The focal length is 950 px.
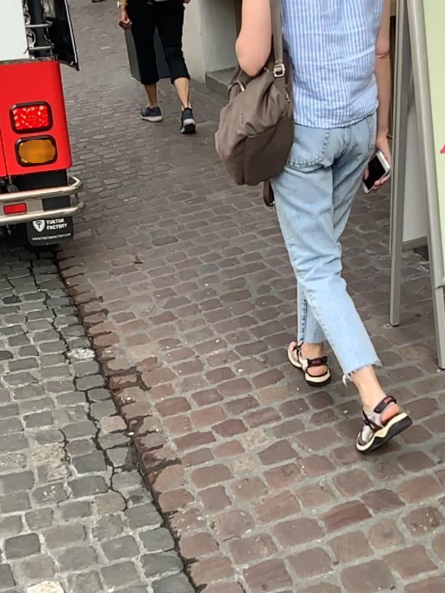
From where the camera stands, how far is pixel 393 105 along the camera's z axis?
115 inches

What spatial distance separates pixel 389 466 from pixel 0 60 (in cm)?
223

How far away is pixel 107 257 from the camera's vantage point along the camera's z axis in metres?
4.12

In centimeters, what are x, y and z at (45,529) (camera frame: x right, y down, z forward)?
(-46, 60, 241)

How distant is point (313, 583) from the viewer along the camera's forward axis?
7.01ft

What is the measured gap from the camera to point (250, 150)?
2348mm

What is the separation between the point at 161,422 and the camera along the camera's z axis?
2.86 m

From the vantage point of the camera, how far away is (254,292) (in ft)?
11.9

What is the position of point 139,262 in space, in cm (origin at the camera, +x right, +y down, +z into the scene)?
(-35, -15, 404)

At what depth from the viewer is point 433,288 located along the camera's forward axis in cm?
288

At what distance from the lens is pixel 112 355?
10.8ft

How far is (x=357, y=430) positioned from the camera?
262cm

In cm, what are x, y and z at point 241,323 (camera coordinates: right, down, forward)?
(7, 10, 339)
